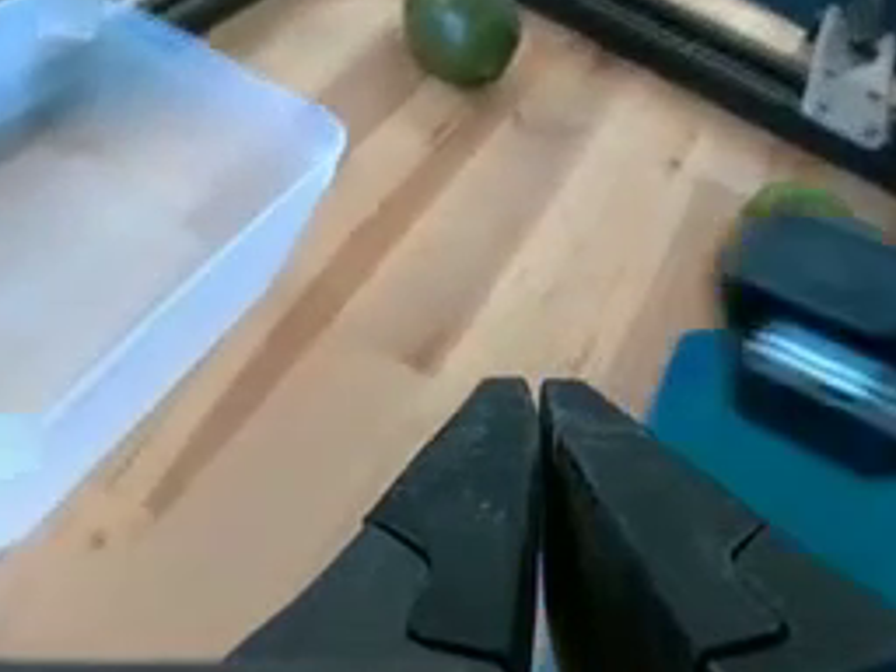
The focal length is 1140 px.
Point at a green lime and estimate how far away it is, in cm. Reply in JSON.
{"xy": [460, 15], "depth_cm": 57.5}
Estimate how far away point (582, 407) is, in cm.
9.8
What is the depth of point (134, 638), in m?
0.302
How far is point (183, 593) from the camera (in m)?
0.318
